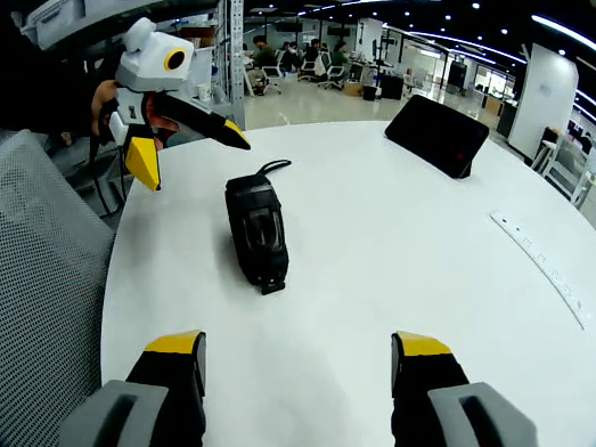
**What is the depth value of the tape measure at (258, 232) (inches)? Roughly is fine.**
The tape measure at (258, 232) is at a depth of 8 inches.

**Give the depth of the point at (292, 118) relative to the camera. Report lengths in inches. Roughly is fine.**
Relative to the camera, the point at (292, 118) sits at a depth of 114 inches.

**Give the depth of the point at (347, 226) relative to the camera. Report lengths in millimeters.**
Looking through the camera, the point at (347, 226) is about 299 millimeters away.

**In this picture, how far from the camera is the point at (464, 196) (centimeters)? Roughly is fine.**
Looking through the camera, the point at (464, 196) is about 37 centimeters away.

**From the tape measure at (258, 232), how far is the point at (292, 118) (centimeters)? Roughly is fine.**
Taking depth into account, the tape measure at (258, 232) and the point at (292, 118) are 303 centimeters apart.

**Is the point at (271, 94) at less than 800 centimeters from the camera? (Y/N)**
Y

